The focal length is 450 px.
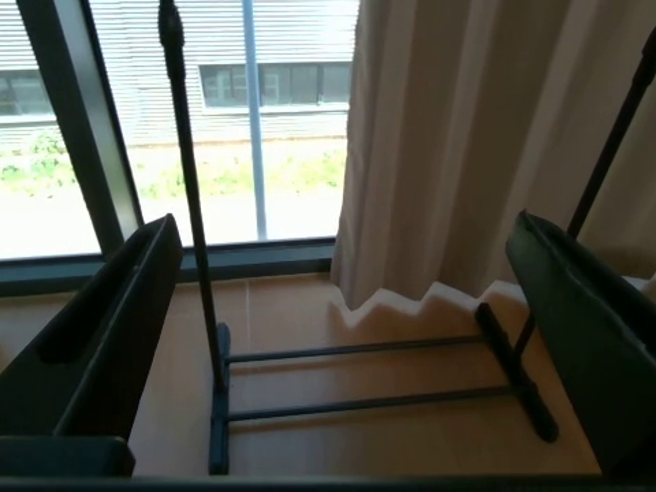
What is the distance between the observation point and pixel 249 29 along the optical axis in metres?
1.066

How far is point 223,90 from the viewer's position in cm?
114.7

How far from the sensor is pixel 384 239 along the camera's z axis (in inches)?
48.80

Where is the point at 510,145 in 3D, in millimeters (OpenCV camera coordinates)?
(433, -240, 1075)

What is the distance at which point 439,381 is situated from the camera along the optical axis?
1.172m

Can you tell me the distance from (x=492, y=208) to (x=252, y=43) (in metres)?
0.738

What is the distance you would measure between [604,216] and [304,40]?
959mm

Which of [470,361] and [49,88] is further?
[470,361]

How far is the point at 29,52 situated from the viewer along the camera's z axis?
0.998 metres

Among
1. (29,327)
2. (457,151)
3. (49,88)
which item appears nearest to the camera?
(49,88)

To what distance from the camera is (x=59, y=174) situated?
1197 millimetres

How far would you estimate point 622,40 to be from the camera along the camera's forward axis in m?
0.971

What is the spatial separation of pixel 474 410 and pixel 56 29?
124.0cm

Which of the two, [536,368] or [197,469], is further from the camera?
[536,368]

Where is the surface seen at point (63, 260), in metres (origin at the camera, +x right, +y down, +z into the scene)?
(-0.823, 0.044, 1.367)

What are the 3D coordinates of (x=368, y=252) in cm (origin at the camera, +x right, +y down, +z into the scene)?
(10.7, 1.5, 120.3)

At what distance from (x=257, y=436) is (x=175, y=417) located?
0.205m

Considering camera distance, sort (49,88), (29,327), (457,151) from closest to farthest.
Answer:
(49,88) < (457,151) < (29,327)

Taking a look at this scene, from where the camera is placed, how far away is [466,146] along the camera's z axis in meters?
1.121

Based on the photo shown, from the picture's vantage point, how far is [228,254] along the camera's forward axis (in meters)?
1.436

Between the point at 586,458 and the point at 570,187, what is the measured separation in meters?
0.658

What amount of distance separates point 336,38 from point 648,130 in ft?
2.633

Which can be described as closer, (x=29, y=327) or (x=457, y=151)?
(x=457, y=151)
